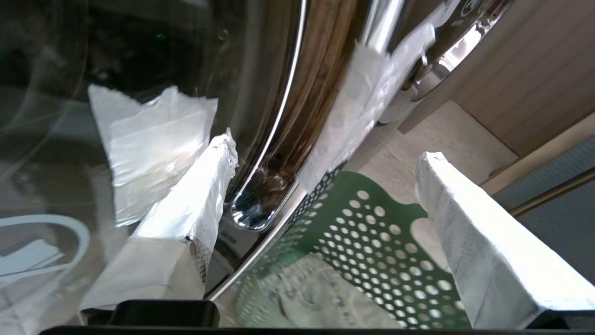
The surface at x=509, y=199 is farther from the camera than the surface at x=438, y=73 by 11.3 in.
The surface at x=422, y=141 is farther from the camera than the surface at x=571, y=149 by 18.4 in.
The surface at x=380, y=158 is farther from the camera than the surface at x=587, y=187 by 11.9 in.
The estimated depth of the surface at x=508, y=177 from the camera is 31.9 in.
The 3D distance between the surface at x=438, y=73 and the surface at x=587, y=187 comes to 20.2 in.
